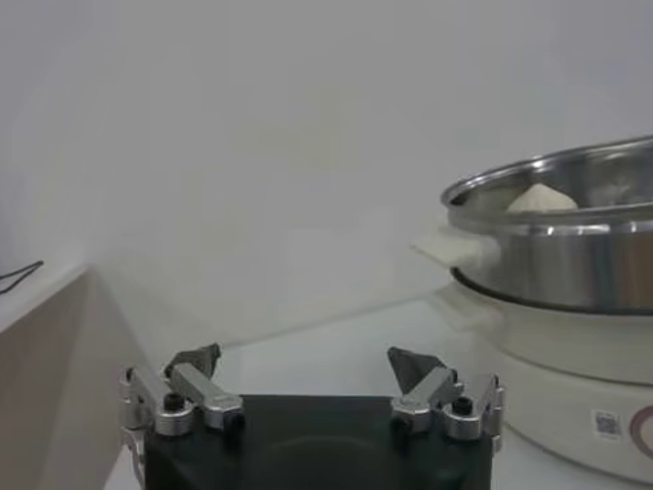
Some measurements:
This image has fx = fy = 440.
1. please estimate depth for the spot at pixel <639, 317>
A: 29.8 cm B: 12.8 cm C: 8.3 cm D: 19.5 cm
A
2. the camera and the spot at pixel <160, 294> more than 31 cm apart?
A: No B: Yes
B
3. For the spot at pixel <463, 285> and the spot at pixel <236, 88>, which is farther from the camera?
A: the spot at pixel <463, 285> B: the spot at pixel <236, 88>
B
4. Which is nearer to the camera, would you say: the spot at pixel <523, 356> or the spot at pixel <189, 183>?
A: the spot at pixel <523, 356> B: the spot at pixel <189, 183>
A
